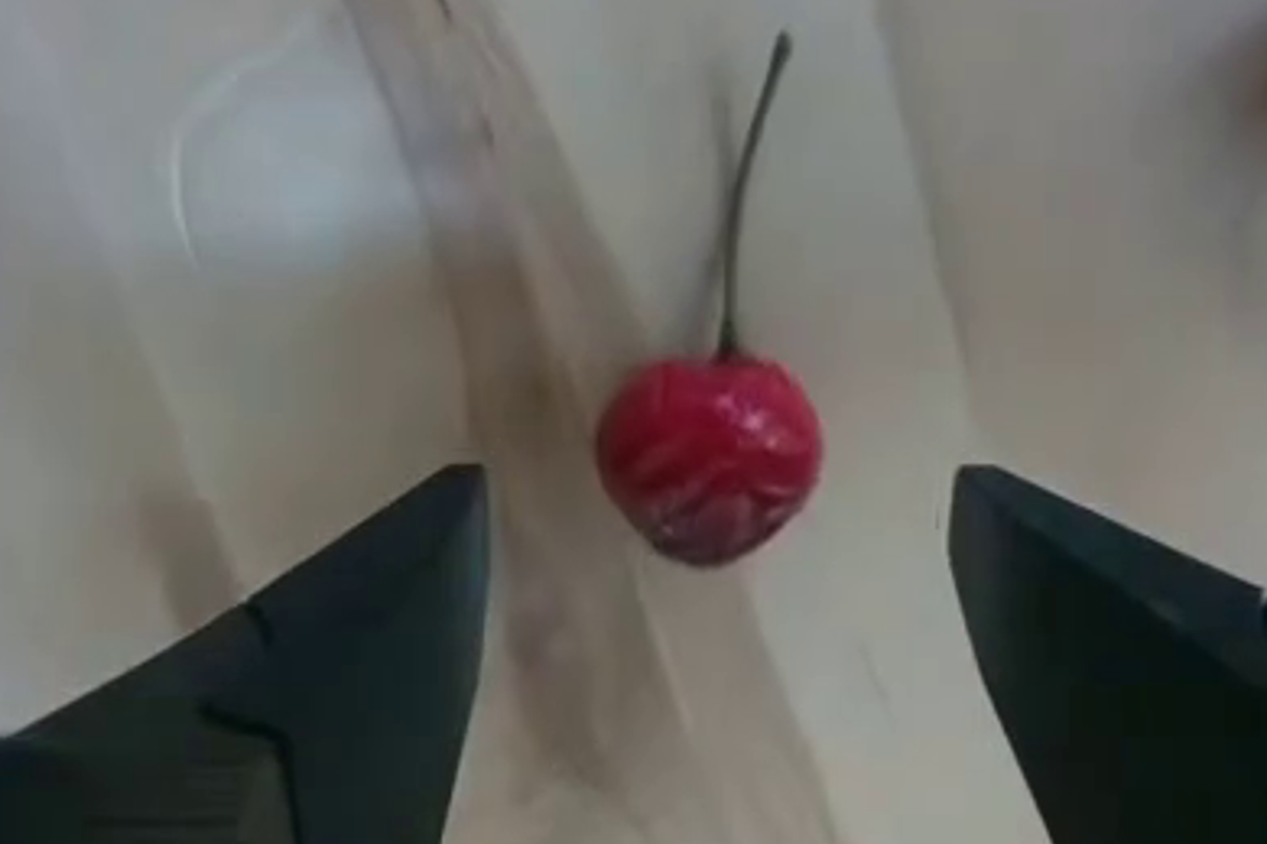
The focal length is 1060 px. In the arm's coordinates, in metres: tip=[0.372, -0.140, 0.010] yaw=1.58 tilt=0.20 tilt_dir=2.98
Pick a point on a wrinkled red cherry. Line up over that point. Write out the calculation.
Wrinkled red cherry: pixel (716, 456)
Going straight down, the gripper lands at: (752, 506)
Offset right in the image ≈ -0.004 m
Offset up in the image ≈ 0.005 m
Image right, in the arm's axes = (cos(yaw), sin(yaw)) = (cos(1.58), sin(1.58)) = (-0.009, 1.000)
Image up, in the arm's axes = (-sin(yaw), cos(yaw)) = (-1.000, -0.009)
Move = offset right × image right + offset up × image up = -0.004 × (-0.009, 1.000) + 0.005 × (-1.000, -0.009) = (-0.005, -0.004) m
Target = tip + move = (0.372, -0.140) + (-0.005, -0.004) = (0.367, -0.144) m
Length of the move = √((-0.005)² + (-0.004)²) = 0.006 m
Already lined up (within 0.02 m)? 0.006 < 0.02, so yes
